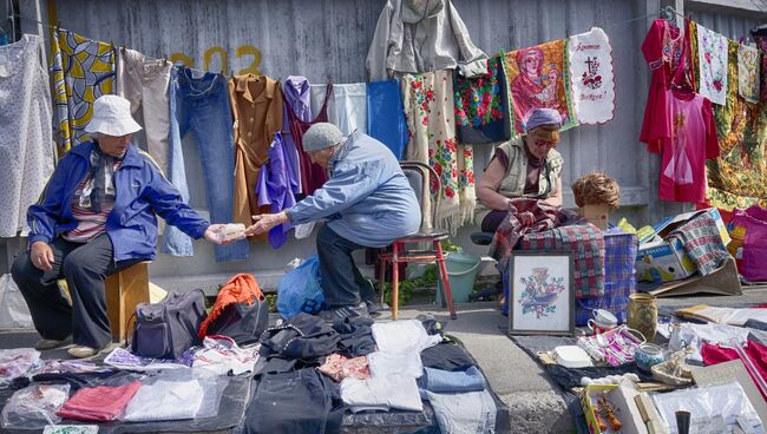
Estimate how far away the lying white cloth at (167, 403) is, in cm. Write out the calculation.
Edges: (129, 401), (203, 398)
Physical span: about 33.5 cm
Apparent span = sqrt((203 - 129)^2 + (401 - 398)^2) = 74 px
Focal length: about 610 px
Depth = focal length * physical span / apparent span = 610 * 33.5 / 74 = 276.1 cm
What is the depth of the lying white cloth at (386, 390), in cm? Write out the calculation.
Edges: (339, 392), (419, 392)
Physical span: about 36.6 cm
Apparent span = 419 - 339 = 80 px
Depth = focal length * physical span / apparent span = 610 * 36.6 / 80 = 279.1 cm
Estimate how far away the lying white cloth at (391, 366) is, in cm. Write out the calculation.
Edges: (368, 364), (422, 365)
Physical span: about 27.3 cm
Apparent span = sqrt((422 - 368)^2 + (365 - 364)^2) = 54 px
Depth = focal length * physical span / apparent span = 610 * 27.3 / 54 = 308.4 cm
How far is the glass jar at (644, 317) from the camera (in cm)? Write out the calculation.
Edges: (649, 293), (647, 341)
Physical span: about 27.2 cm
Apparent span = sqrt((649 - 647)^2 + (341 - 293)^2) = 48 px
Depth = focal length * physical span / apparent span = 610 * 27.2 / 48 = 345.7 cm
